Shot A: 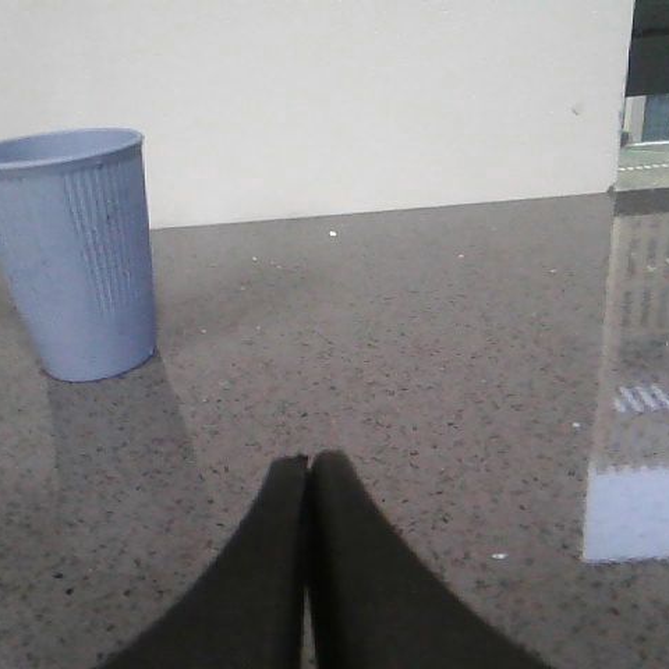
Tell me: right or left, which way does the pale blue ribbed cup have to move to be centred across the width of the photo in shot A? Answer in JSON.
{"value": "right"}
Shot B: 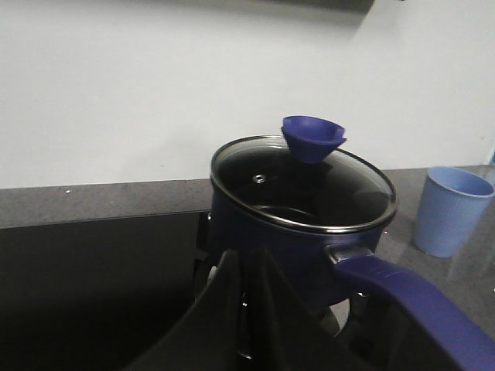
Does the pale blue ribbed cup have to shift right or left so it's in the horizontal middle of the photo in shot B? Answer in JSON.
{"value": "left"}
